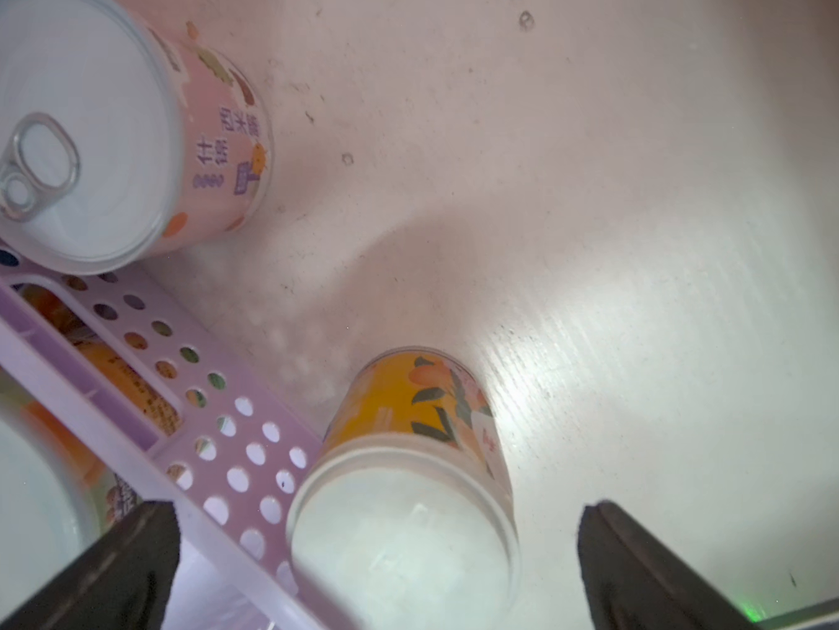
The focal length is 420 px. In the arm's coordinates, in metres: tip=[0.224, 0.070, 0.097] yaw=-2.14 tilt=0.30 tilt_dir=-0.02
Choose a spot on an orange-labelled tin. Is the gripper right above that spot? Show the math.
Orange-labelled tin: pixel (410, 498)
Spot straight below the gripper: (398, 482)
Gap right in the picture ~ 0.003 m
Gap up in the picture ~ -0.004 m
Picture right, in the arm's axes = (cos(yaw), sin(yaw)) = (cos(-2.14), sin(-2.14)) = (-0.539, -0.842)
Picture up, in the arm's axes = (-sin(yaw), cos(yaw)) = (0.842, -0.539)
Move = gap right * picture right + gap up * picture up = 0.003 * (-0.539, -0.842) + (-0.004) * (0.842, -0.539) = (-0.005, 0.000) m
Target = tip + move = (0.224, 0.070) + (-0.005, 0.000) = (0.219, 0.070) m
Distance to move = sqrt((-0.005)**2 + 0.000**2) = 0.005 m
Lined up (within 0.02 m)? 0.005 < 0.02, so yes
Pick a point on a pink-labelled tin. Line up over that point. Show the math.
Pink-labelled tin: pixel (68, 123)
Spot straight below the gripper: (398, 482)
Gap right in the picture ~ -0.098 m
Gap up in the picture ~ 0.087 m
Picture right, in the arm's axes = (cos(yaw), sin(yaw)) = (cos(-2.14), sin(-2.14)) = (-0.539, -0.842)
Picture up, in the arm's axes = (-sin(yaw), cos(yaw)) = (0.842, -0.539)
Move = gap right * picture right + gap up * picture up = -0.098 * (-0.539, -0.842) + 0.087 * (0.842, -0.539) = (0.126, 0.036) m
Target = tip + move = (0.224, 0.070) + (0.126, 0.036) = (0.350, 0.106) m
Distance to move = sqrt(0.126**2 + 0.036**2) = 0.131 m
Lined up already (within 0.02 m)? 0.131 >= 0.02, so no
